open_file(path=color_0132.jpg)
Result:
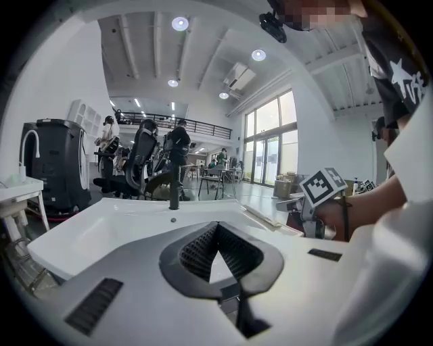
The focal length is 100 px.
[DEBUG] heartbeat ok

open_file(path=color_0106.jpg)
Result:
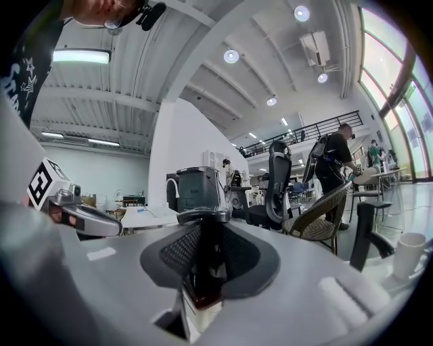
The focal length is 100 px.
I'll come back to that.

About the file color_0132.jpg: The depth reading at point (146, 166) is 3.6 feet.
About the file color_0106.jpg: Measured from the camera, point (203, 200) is 4.1 feet away.
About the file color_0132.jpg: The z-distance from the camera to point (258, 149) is 16.5 feet.
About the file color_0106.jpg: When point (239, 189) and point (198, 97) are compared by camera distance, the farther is point (198, 97).
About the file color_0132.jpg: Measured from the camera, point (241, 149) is 19.2 feet away.
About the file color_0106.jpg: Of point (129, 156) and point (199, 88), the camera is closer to point (129, 156).
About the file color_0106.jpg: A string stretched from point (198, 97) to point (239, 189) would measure 19.7 feet.
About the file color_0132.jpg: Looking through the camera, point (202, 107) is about 18.4 feet away.
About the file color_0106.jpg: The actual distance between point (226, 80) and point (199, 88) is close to 4.6 feet.
